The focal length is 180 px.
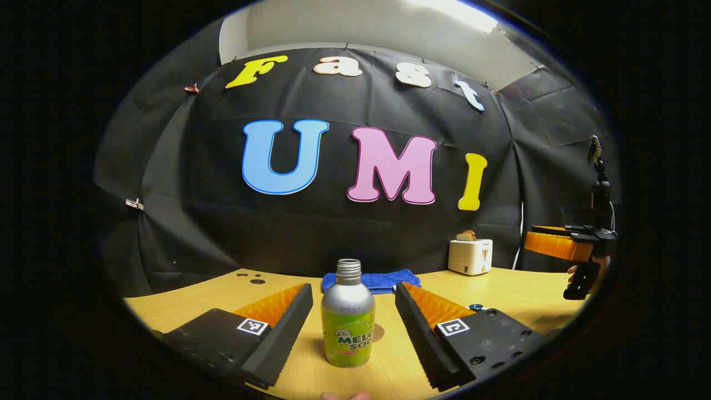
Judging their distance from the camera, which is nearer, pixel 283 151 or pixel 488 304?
pixel 488 304

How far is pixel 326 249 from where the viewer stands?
58.9 cm

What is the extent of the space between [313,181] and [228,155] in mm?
399

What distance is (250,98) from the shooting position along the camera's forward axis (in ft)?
1.909

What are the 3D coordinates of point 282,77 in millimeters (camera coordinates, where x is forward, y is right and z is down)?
(600, -360, -699)

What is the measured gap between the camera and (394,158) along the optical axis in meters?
0.615

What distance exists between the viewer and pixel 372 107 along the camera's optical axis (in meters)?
0.620

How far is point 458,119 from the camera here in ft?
2.238

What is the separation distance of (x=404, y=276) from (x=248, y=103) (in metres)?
1.066

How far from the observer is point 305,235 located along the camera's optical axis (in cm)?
58.2

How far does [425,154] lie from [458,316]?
2.204ft

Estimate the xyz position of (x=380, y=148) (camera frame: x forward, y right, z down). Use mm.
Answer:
(613, 90, -227)

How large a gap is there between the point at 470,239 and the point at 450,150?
445 millimetres

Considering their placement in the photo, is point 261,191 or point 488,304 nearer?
point 488,304

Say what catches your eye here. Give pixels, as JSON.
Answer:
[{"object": "tabletop", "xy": [521, 294]}, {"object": "water bottle", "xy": [348, 316]}]

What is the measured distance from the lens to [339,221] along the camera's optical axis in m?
0.595

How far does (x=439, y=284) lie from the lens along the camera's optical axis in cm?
50.6

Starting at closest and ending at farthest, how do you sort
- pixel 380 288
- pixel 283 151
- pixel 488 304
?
1. pixel 488 304
2. pixel 380 288
3. pixel 283 151
